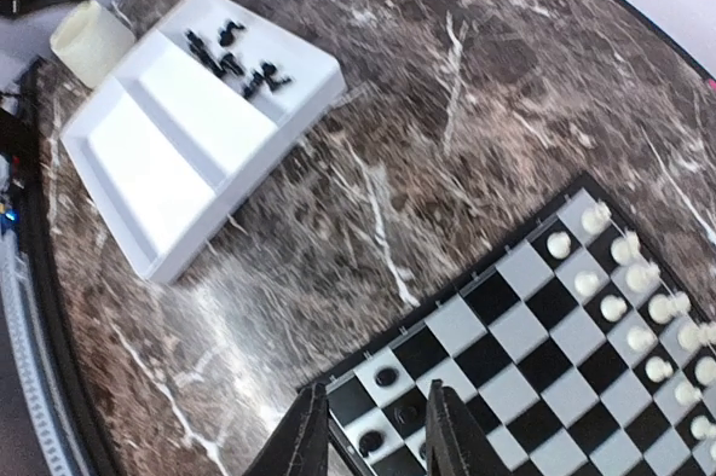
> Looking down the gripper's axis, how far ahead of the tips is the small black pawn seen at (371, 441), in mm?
Looks like 97 millimeters.
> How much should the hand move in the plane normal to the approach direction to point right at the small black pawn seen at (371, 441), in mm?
It's 3 millimeters left and 183 millimeters down.
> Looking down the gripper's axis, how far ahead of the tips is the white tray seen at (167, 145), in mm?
Looks like 329 millimeters.
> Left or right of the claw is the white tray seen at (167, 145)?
Easy: left.
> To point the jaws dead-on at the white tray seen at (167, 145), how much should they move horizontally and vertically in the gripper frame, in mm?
Shift 227 millimeters left and 40 millimeters down.
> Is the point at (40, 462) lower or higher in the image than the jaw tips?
The point at (40, 462) is lower in the image.
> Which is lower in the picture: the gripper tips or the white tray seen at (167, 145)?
The gripper tips are lower in the picture.
